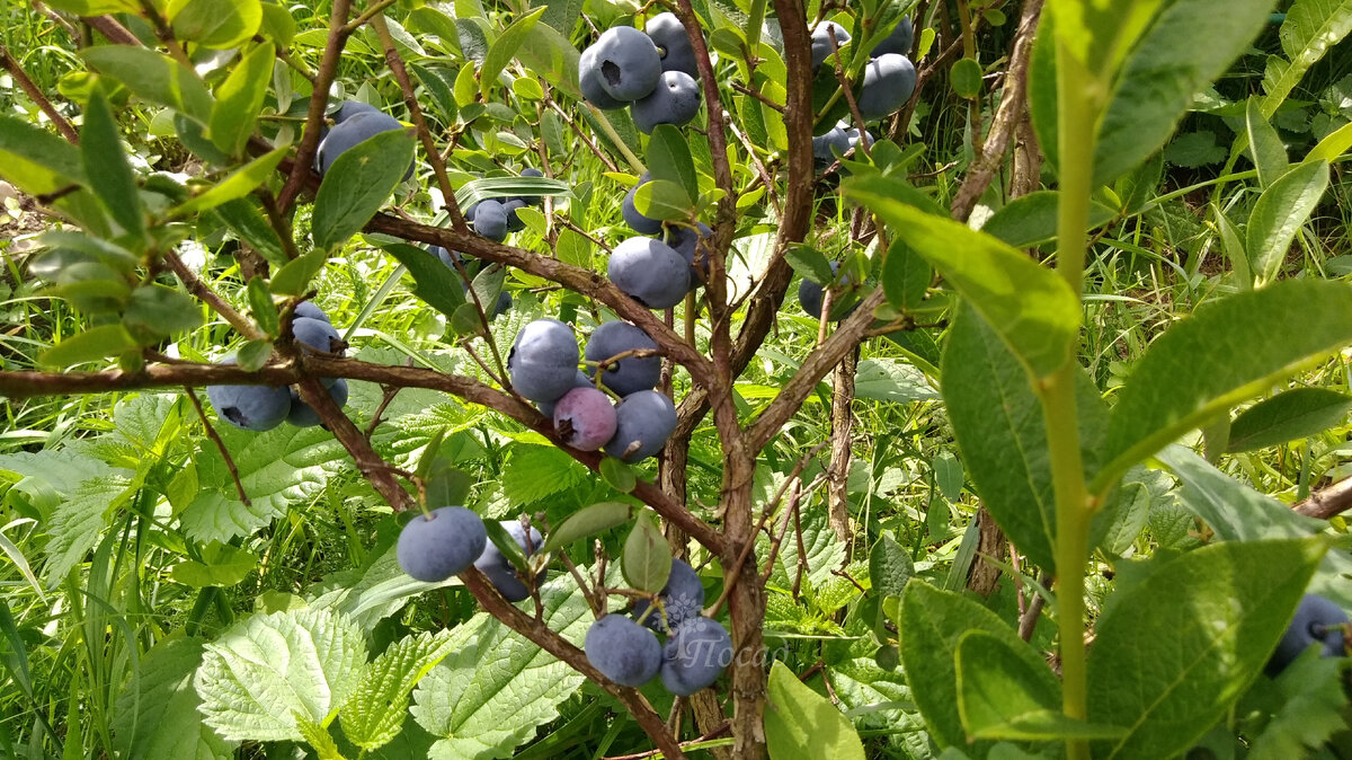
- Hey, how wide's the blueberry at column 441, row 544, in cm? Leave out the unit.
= 1.6
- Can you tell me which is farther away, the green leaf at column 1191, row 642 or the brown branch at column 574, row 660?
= brown branch
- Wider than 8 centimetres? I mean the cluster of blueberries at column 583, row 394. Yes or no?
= no
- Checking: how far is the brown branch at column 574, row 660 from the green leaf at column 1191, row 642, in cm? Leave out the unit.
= 11.7
